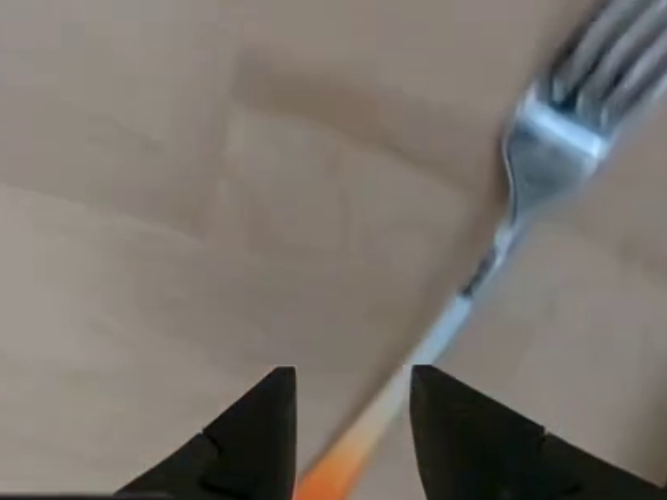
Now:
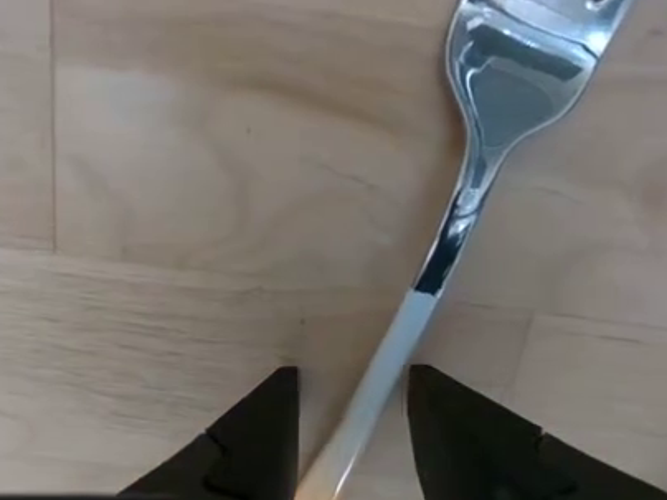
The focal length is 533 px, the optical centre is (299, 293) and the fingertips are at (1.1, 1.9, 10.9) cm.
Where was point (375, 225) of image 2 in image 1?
[437, 247]
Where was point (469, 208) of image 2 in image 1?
[504, 245]
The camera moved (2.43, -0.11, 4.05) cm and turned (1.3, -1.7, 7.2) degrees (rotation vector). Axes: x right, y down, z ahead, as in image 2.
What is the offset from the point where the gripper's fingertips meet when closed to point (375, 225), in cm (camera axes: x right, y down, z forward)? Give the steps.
Same point in image 1: (437, 247)
Lens distortion: small
Corrected for the turn = (437, 247) rotated by (-1.3, 1.7, -7.2) degrees = (448, 241)
Shift in x = 448 - 375 = 73 px
Pixels from centre = 448 - 299 = 149 px
Depth = (focal length * move right - pixels from centre * move ahead) / shift = (533 * 2.43 - 149 * 4.05) / 73 = (1295.19 - 603.45) / 73 = 691.74 / 73 = 9.5 cm
Right of the camera = (x - centre x) * depth / focal length = (375 - 299) * 9.5 / 533 = 1.4 cm
Down from the camera = (y - centre y) * depth / focal length = (225 - 293) * 9.5 / 533 = -1.2 cm
Offset = (right, down, depth) - fingertips = (1.4, -1.2, 9.5) - (1.1, 1.9, 10.9) = (0.3, -3.1, -1.4) cm
Between the fingers? no
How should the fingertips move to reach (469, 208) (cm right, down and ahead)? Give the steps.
Same point in image 1: (504, 245)
Lens distortion: small
Corrected for the turn = (504, 245) rotated by (-1.3, 1.7, -7.2) degrees = (515, 230)
Shift in x = 515 - 469 = 46 px
Pixels from centre = 515 - 299 = 216 px
Depth = (focal length * move right - pixels from centre * move ahead) / shift = (533 * 2.43 - 216 * 4.05) / 46 = (1295.19 - 874.8) / 46 = 420.39 / 46 = 9.1 cm
Right of the camera = (x - centre x) * depth / focal length = (469 - 299) * 9.1 / 533 = 2.9 cm
Down from the camera = (y - centre y) * depth / focal length = (208 - 293) * 9.1 / 533 = -1.5 cm
Offset = (right, down, depth) - fingertips = (2.9, -1.5, 9.1) - (1.1, 1.9, 10.9) = (1.8, -3.4, -1.8) cm
Between the fingers? no
